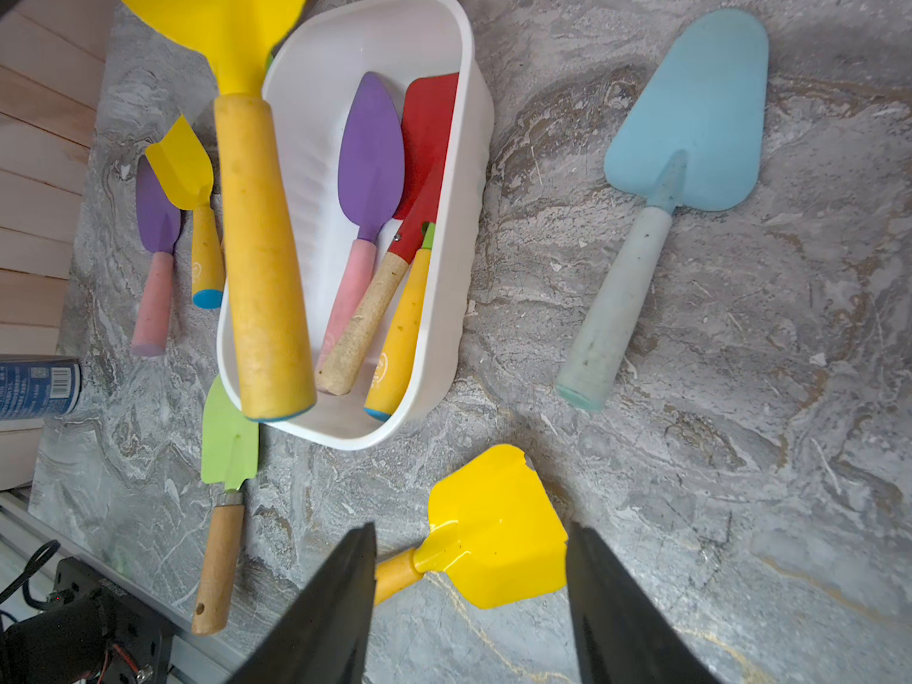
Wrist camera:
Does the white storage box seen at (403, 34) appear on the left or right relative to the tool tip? left
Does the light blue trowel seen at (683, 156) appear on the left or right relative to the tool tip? right
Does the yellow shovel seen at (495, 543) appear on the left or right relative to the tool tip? right
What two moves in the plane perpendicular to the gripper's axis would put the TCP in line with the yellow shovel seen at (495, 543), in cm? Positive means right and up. (1.1, -12.5)
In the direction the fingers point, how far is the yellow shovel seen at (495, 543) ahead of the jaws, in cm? 9.2
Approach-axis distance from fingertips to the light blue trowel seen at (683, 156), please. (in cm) 16.8
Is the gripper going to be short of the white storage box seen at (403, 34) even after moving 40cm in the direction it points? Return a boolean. False
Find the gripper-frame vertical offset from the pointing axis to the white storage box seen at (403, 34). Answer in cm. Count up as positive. 12.8
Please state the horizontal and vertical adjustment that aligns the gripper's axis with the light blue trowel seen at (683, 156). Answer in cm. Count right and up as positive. (11.1, 6.5)
